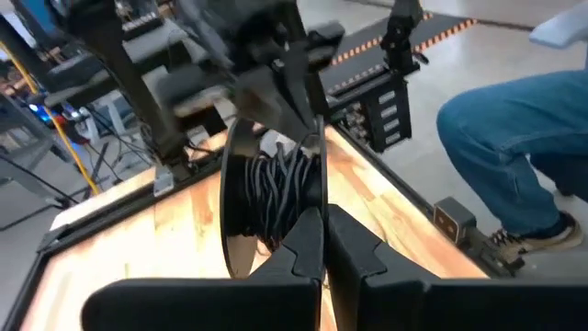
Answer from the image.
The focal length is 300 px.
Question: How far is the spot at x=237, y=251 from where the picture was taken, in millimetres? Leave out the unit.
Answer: 129

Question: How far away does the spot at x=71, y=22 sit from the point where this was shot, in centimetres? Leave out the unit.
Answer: 42.7

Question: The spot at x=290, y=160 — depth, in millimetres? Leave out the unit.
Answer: 124

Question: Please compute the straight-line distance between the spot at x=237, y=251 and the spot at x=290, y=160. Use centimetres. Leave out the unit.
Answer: 4.6

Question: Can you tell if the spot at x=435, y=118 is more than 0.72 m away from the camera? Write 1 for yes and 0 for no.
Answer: 1

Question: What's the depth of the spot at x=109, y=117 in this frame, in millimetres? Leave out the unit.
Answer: 2112

